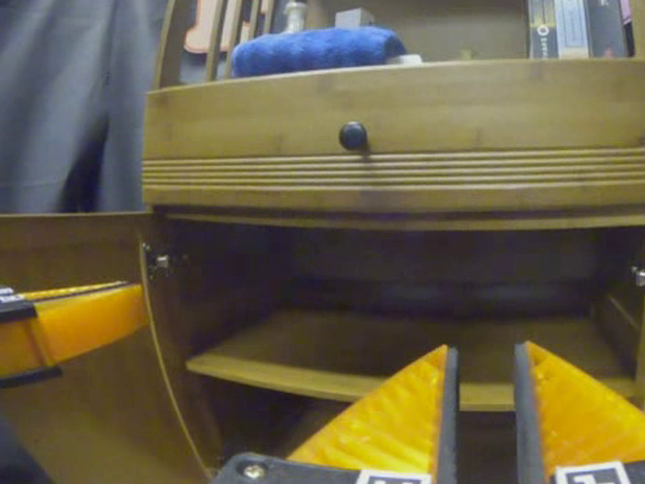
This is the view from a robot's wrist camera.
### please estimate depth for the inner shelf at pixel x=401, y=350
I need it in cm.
59

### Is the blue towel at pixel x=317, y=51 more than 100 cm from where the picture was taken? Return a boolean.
false

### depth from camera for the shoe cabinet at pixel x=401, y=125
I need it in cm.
38

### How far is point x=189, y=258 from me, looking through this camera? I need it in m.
0.58

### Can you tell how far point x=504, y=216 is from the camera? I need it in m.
0.36

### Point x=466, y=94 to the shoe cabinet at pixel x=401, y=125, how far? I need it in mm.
65

